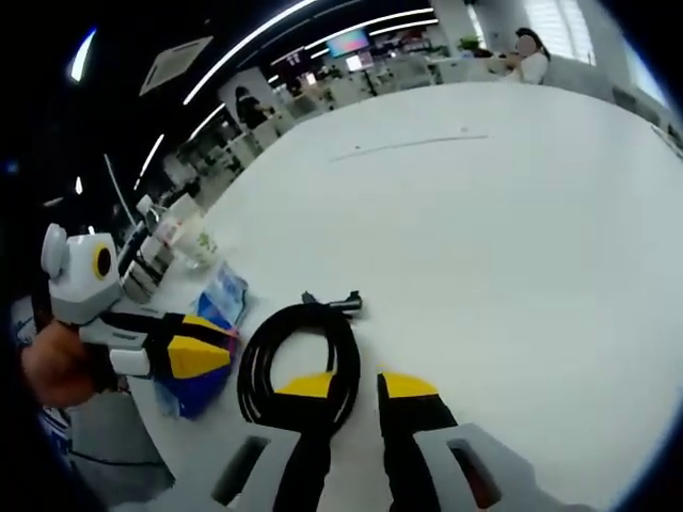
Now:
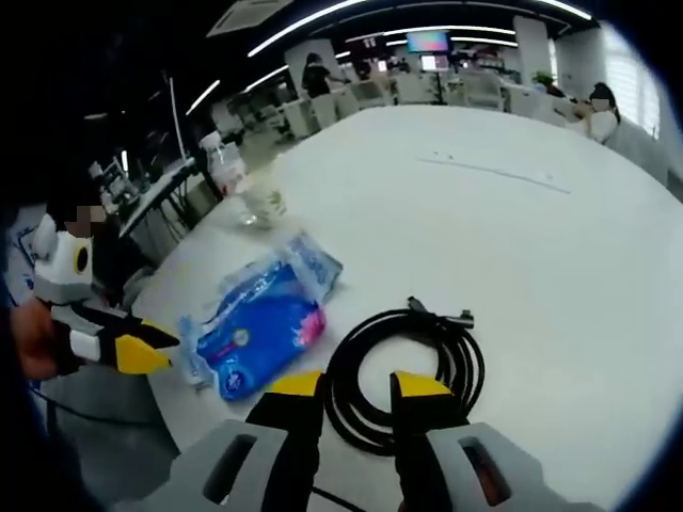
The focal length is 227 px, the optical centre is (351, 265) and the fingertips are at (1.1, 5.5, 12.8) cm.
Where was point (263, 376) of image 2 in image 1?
[205, 393]
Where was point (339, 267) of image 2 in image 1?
[245, 284]
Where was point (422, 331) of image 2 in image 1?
[316, 323]
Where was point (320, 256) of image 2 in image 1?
[233, 279]
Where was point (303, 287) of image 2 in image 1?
[219, 310]
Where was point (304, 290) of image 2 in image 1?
[220, 313]
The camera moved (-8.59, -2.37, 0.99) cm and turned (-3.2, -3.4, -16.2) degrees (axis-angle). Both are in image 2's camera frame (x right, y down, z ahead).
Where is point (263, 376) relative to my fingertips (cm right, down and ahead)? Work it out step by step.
Same point in image 1: (205, 393)
Lens distortion: too large to triangulate
Estimated depth ≈ 16.8 cm
Right of the camera ≈ -7.6 cm
Down from the camera ≈ 9.5 cm
Offset = (right, down, depth) - fingertips = (-7.6, 9.5, 16.8) - (1.1, 5.5, 12.8) = (-8.7, 4.0, 4.0) cm
Is that point where the fingertips would close? no
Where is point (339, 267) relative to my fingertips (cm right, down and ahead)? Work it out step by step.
Same point in image 1: (245, 284)
Lens distortion: too large to triangulate
Estimated depth ≈ 21.1 cm
Right of the camera = (x - centre x) × depth / focal length = (339 - 351) × 21.1 / 227 = -1.1 cm
Down from the camera = (y - centre y) × depth / focal length = (267 - 265) × 21.1 / 227 = 0.2 cm
Offset = (right, down, depth) - fingertips = (-1.1, 0.2, 21.1) - (1.1, 5.5, 12.8) = (-2.2, -5.3, 8.3) cm
Is that point where the fingertips would close? no
